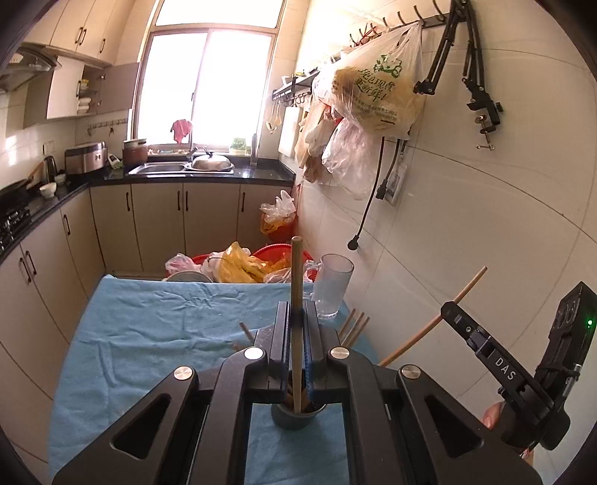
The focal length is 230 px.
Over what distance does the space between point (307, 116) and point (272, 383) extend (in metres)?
1.27

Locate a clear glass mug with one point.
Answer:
(332,285)

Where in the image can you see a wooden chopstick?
(297, 283)

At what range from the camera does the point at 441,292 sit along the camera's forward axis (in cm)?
43.8

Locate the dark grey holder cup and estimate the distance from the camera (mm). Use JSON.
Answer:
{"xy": [299, 417], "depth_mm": 257}

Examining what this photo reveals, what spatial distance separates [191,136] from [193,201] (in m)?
0.69

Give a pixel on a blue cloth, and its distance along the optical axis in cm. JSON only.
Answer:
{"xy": [149, 336], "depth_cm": 39.6}

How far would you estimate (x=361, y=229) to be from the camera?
728 millimetres

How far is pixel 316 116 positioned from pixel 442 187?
2.279 ft

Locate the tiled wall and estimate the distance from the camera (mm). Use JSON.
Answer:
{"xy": [485, 242], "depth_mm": 333}

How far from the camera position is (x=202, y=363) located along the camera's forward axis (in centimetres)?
38.3

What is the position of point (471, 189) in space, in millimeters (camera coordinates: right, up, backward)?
(358, 121, -357)

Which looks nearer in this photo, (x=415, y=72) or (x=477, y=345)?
(x=477, y=345)

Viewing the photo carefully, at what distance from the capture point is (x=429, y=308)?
46.8cm

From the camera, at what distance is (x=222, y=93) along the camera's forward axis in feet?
5.00

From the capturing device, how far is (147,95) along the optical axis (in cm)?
131.6

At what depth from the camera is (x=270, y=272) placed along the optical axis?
976 mm

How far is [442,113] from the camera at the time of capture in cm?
39.0

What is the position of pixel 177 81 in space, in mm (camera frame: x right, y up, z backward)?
(-1009, 1409, -1353)

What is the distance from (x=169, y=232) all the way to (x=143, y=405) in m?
1.58

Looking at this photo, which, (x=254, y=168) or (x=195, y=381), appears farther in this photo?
(x=254, y=168)

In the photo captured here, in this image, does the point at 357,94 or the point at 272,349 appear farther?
the point at 357,94
